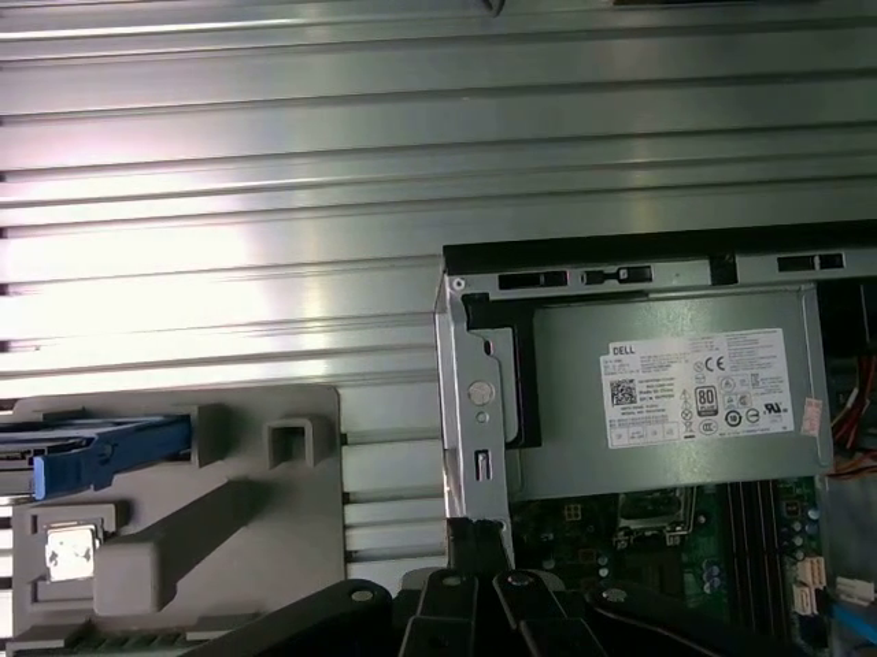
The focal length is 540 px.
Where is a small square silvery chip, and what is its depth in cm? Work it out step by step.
Pixel: (71, 544)
Opposite edges: (70, 525), (73, 579)
Size in the image = sqrt((73 - 70)^2 + (579 - 525)^2) = 54 px
Physical size: about 3.4 cm
Depth = focal length * physical size / size in the image = 540 * 3.4 / 54 = 34.0 cm
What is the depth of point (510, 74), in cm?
38.7
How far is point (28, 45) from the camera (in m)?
0.379
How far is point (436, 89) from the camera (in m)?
0.385
